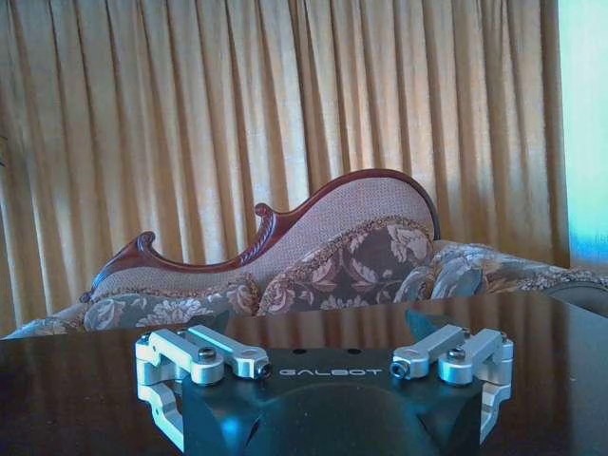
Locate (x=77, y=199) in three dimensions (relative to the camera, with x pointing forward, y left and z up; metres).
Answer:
(2.244, 1.352, 0.185)

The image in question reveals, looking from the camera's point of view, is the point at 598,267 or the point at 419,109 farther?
the point at 419,109

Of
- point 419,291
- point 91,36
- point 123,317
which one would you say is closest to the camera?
point 419,291

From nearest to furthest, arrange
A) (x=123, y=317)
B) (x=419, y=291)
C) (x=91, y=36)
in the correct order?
(x=419, y=291)
(x=123, y=317)
(x=91, y=36)

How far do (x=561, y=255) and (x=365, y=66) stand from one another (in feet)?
5.421

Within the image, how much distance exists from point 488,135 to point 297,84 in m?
1.190

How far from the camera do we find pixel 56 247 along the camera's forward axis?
226.1 cm

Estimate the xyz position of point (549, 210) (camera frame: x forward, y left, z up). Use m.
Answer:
(2.245, -1.523, 0.122)

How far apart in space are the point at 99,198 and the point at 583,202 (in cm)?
262.0

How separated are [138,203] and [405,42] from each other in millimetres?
1883

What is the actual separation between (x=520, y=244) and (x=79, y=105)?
9.232 feet

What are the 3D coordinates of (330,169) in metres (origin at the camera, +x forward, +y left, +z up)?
(2.266, -0.185, 0.371)

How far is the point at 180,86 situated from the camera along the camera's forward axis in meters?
2.197

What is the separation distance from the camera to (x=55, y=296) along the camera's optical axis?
226.8 centimetres

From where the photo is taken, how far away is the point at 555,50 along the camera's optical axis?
7.144ft

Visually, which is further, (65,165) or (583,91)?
(65,165)

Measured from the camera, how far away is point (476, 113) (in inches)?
88.04

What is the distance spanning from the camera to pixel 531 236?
228.0 cm

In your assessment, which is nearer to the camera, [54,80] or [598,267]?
[598,267]

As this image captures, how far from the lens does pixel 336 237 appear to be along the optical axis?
1.504 m

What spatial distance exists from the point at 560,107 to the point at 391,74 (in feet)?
3.322

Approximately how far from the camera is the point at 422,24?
2.201 m

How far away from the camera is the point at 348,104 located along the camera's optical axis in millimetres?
2253
